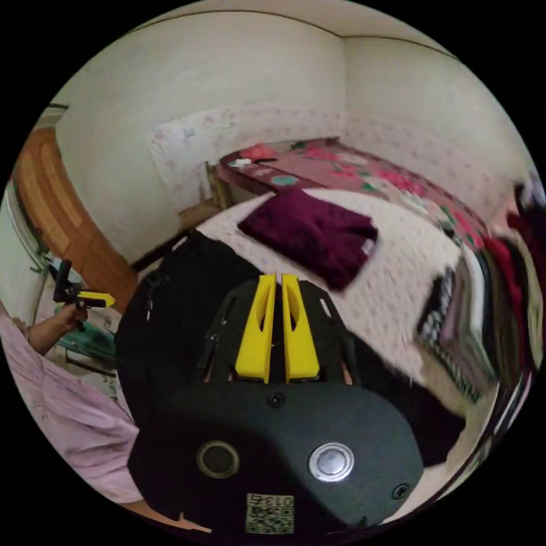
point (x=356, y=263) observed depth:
34.5 cm
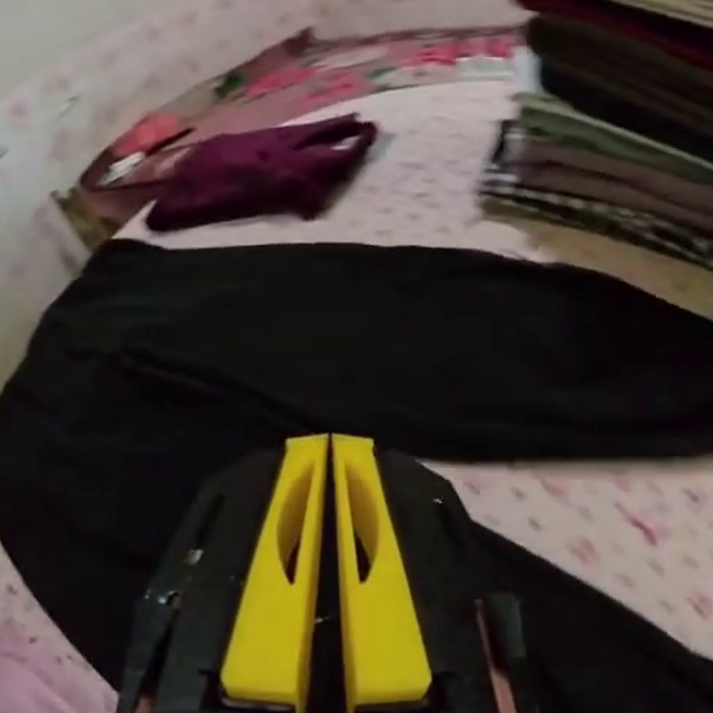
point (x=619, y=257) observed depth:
42.5 cm
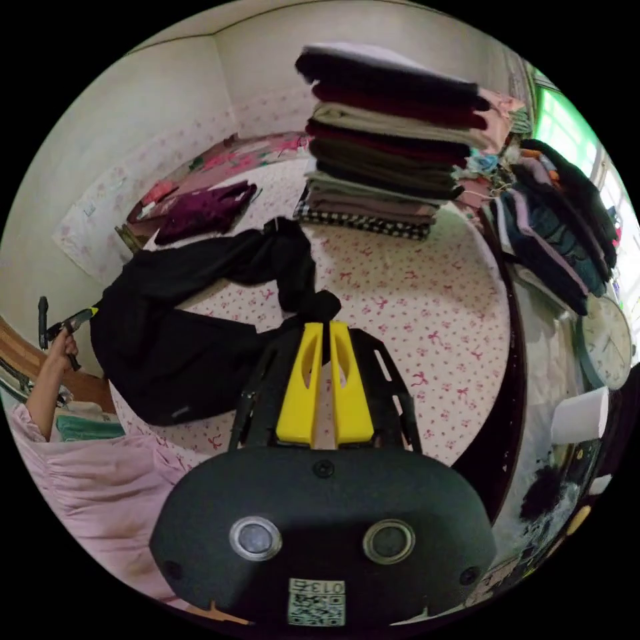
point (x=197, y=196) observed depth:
60.7 cm
